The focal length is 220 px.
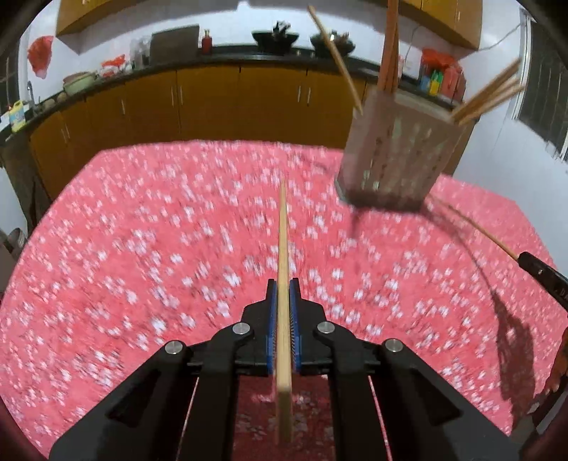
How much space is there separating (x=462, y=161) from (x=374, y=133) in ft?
6.790

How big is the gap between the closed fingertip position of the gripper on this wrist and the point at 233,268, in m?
0.067

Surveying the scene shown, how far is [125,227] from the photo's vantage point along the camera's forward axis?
19.6 centimetres

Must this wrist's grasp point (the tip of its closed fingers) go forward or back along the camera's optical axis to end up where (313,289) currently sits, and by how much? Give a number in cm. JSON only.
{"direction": "forward", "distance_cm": 4.6}

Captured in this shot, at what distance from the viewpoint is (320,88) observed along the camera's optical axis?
3.577ft

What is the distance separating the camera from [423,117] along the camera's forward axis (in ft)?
0.552

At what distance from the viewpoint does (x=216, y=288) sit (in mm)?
167

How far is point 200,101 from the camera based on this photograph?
1070 millimetres

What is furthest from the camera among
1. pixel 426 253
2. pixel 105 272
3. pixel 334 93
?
pixel 334 93

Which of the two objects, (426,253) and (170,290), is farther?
(426,253)

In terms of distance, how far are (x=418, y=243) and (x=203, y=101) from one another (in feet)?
4.303

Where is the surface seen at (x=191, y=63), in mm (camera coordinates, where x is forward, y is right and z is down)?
(882, -516, -940)

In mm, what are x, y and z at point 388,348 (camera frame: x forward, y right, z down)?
(62, 37, 41)

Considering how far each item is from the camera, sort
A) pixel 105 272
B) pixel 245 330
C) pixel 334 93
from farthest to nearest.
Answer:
pixel 334 93 → pixel 105 272 → pixel 245 330

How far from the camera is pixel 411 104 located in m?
0.160

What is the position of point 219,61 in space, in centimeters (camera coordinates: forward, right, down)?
(90.9, -35.3, -93.6)

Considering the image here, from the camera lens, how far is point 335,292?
0.580ft

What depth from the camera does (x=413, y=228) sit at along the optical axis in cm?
24.6

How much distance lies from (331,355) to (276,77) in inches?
52.11

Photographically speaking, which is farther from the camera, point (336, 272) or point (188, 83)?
point (188, 83)

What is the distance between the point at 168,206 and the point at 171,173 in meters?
0.072

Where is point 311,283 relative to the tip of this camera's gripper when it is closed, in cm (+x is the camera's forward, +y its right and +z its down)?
(5.0, 2.4, 1.0)

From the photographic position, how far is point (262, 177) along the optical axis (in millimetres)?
282

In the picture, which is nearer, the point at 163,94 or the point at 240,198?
the point at 240,198

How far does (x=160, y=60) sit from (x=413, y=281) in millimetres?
2004

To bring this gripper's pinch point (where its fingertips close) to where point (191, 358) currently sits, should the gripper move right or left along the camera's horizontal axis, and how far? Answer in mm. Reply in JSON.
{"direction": "left", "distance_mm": 32}

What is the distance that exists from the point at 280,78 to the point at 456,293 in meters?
1.281
